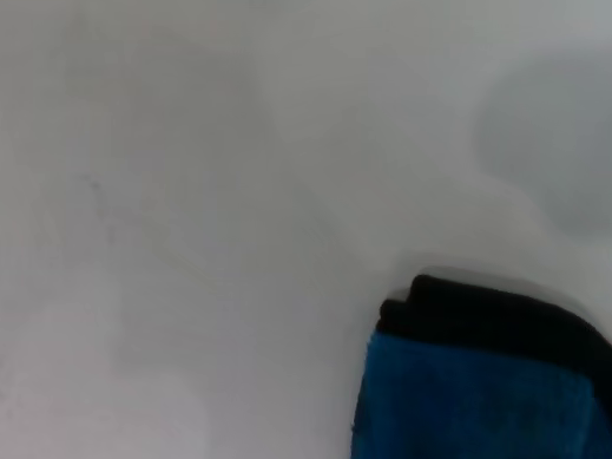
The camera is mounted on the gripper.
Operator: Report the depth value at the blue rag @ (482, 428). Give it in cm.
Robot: about 19.8 cm
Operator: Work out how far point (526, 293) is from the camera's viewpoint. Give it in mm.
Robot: about 205 mm
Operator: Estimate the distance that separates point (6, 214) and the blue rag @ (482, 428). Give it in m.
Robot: about 0.148 m
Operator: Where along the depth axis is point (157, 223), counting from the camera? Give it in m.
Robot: about 0.208 m
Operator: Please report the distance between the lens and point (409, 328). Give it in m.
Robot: about 0.203 m
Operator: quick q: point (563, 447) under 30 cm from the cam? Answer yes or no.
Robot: yes
